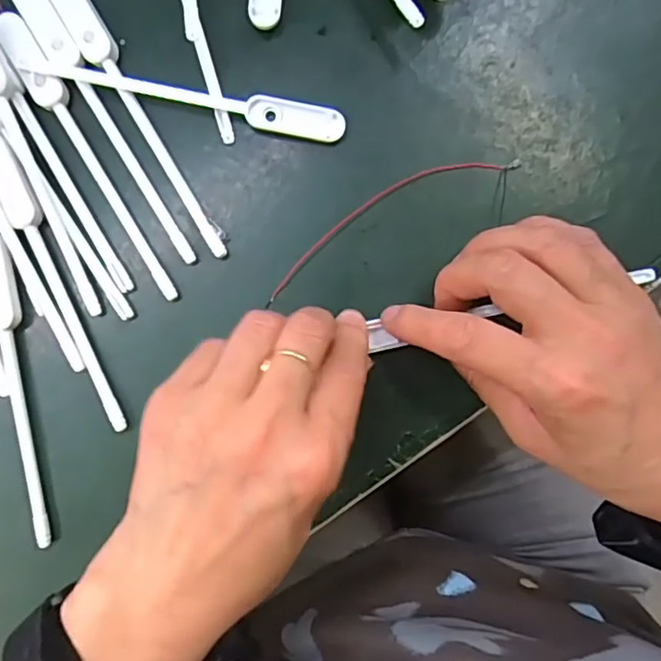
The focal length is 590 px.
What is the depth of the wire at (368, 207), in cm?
27.8
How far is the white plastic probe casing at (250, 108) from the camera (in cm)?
26.9
